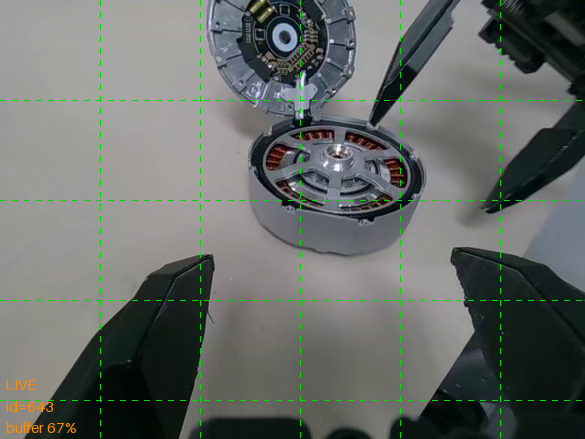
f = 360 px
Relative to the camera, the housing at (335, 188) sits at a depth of one hundred seventy-one millimetres.
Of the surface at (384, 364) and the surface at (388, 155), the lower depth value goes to the surface at (384, 364).
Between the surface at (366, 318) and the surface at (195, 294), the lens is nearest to the surface at (195, 294).
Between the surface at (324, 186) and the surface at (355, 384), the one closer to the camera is the surface at (355, 384).
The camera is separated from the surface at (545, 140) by one hundred sixty-three millimetres.
